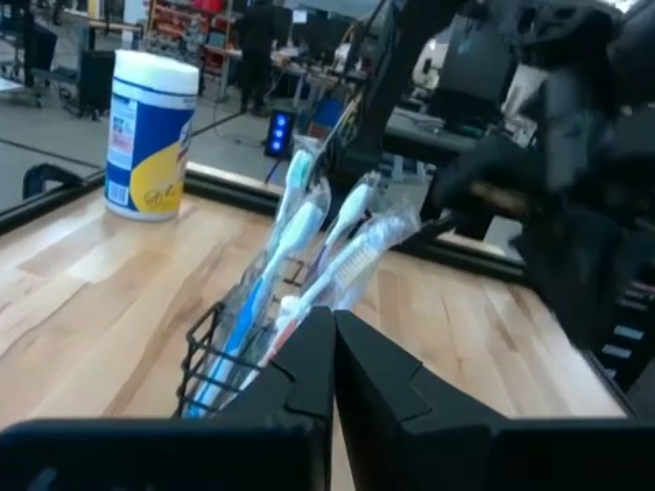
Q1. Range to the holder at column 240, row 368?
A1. 29.0 centimeters

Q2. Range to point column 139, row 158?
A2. 60.2 centimeters

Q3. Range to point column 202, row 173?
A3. 84.3 centimeters

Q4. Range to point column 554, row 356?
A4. 63.4 centimeters

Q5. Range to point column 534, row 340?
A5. 65.9 centimeters

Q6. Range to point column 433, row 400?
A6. 6.4 centimeters

